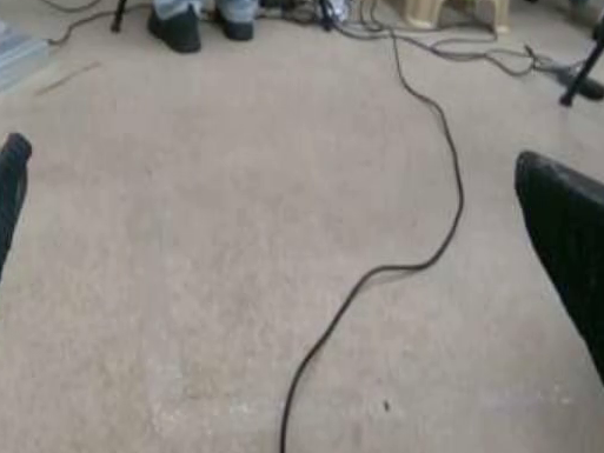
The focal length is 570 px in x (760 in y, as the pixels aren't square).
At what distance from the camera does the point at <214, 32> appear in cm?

About 162.4 centimetres

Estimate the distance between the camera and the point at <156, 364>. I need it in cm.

About 69.7 centimetres

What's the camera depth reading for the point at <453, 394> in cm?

About 73.2 centimetres

